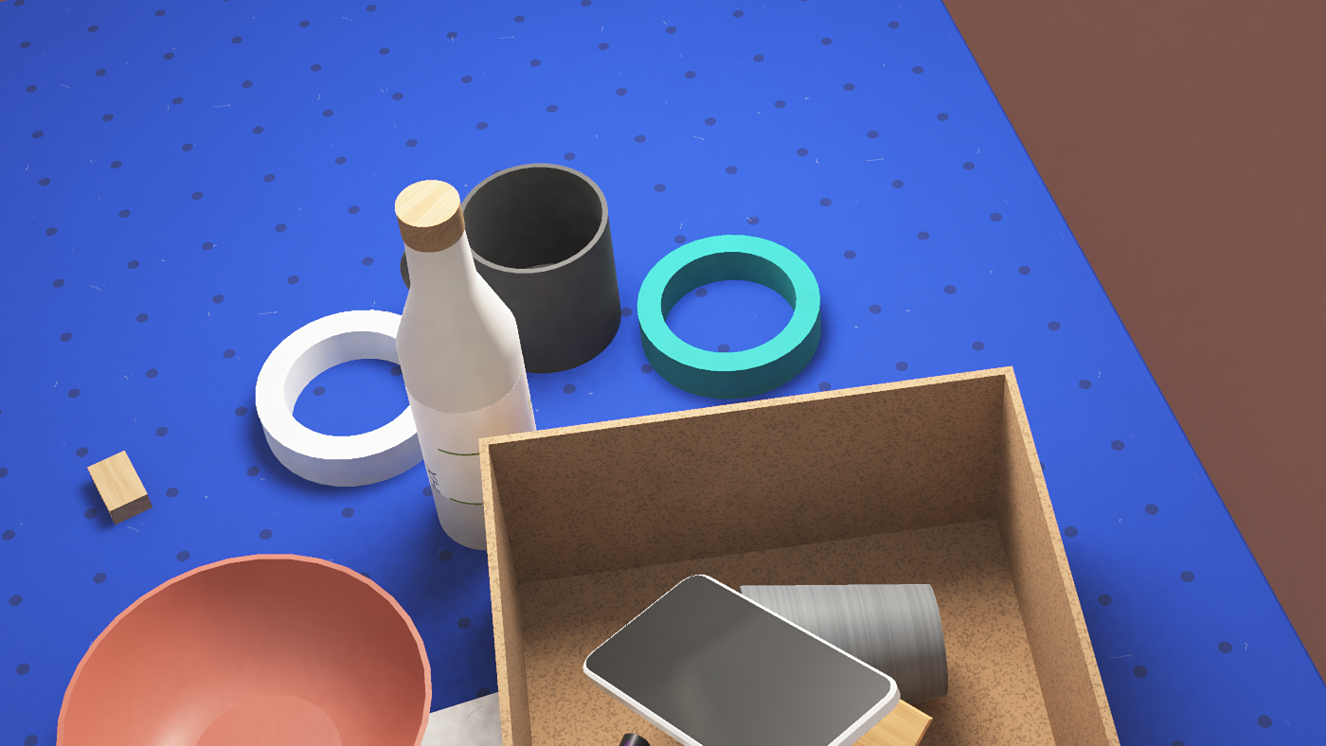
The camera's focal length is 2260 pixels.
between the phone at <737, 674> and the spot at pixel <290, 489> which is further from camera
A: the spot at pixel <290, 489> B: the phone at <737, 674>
A
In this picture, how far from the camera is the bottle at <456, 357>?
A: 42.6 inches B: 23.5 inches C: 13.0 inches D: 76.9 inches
A
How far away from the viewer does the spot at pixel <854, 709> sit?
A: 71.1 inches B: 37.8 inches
B
